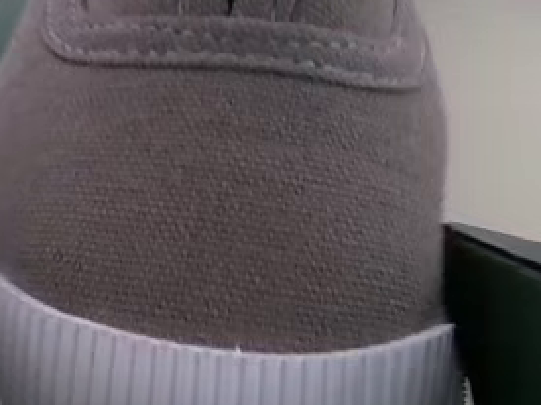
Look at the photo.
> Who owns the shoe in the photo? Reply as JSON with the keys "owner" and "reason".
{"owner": null, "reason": "The photo doesn't show who the shoe belongs to, so I can't tell."}
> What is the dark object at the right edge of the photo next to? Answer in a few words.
A grey-brown canvas shoe.
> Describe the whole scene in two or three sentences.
A close-up of the toe of a grey-brown canvas shoe fills most of the view, with stitching near the top and a ribbed, pale rubber edge along the bottom. A dark object with a flat top is partly visible at the right, in front of a plain pale background.
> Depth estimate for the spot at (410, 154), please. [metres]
0.093 m or so.
